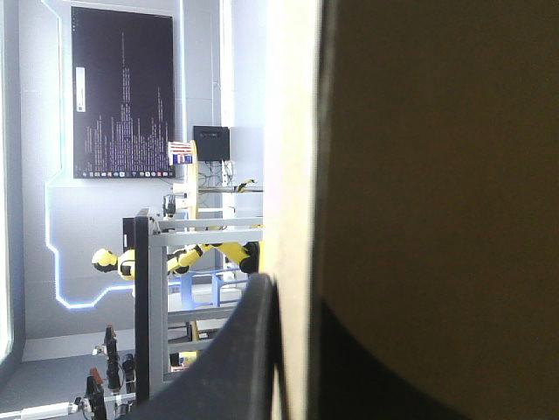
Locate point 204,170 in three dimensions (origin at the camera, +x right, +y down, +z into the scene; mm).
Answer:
(-717, -184, 4349)

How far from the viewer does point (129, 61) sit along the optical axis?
404.5cm

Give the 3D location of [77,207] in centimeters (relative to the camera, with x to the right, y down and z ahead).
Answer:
(-186.7, 18.2, 409.0)

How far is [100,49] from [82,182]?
1.23 meters

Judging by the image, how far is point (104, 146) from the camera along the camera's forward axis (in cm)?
406.8

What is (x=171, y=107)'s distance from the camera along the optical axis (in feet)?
13.73

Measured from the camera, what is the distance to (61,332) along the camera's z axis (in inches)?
164.62

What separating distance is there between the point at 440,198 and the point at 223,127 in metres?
4.32

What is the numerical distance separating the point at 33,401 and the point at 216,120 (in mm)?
2903

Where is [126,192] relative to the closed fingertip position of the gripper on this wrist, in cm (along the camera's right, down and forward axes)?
(-144.7, 1.2, 406.4)

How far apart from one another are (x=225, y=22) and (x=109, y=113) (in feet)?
4.65

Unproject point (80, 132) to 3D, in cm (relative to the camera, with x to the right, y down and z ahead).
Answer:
(-179.3, -51.4, 400.0)

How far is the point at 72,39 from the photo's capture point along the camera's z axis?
3907 mm

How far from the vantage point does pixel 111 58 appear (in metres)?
4.00

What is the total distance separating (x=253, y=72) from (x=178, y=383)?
3.87 meters

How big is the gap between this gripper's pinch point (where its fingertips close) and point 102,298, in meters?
4.57

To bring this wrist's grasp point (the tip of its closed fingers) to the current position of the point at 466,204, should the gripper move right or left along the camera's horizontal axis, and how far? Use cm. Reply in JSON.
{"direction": "right", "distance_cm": 3.7}

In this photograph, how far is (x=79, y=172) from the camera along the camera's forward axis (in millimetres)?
4037

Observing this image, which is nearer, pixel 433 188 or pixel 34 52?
pixel 433 188

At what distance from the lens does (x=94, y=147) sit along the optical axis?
13.275ft

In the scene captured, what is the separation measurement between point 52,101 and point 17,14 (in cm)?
78.4

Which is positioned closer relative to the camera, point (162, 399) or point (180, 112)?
point (162, 399)

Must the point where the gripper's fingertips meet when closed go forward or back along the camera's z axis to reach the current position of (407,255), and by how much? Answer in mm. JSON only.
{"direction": "back", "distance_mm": 30}

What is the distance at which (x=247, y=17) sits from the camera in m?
3.88

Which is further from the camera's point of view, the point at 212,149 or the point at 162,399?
the point at 212,149
